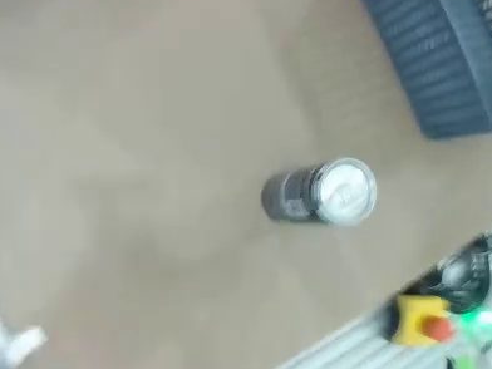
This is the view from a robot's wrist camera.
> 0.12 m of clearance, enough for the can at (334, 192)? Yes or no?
yes
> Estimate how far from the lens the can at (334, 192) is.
0.365 m
